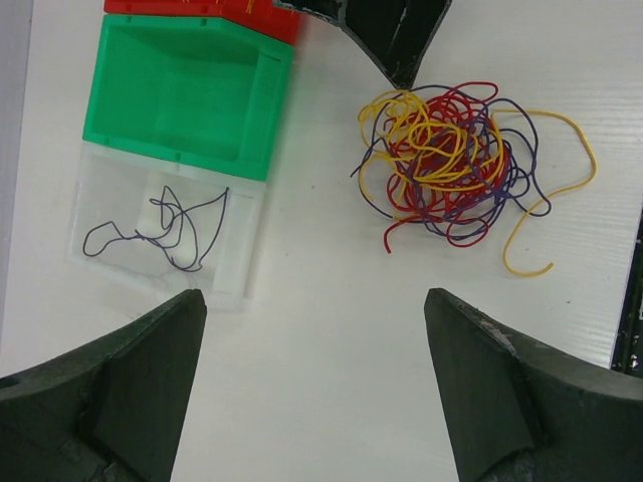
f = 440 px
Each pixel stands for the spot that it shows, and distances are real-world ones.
Prompt: how far away is the spot at (337, 31) from the spot at (58, 412)
Roughly is fine.
Response: 39 cm

Prompt: I'd like the distance from the camera to the spot at (58, 412). Roughly is fine.
Response: 6 cm

Prompt: State how much farther from the camera the spot at (213, 284) is than the spot at (518, 365). Roughly is fine.
Response: 36 cm

Prompt: Can you see whether the spot at (587, 184) or the spot at (337, 31) is farther from the camera?
Response: the spot at (337, 31)

Prompt: How far into the scene is the spot at (408, 154), counting from the camera? Roughly is fine.
Response: 34 cm

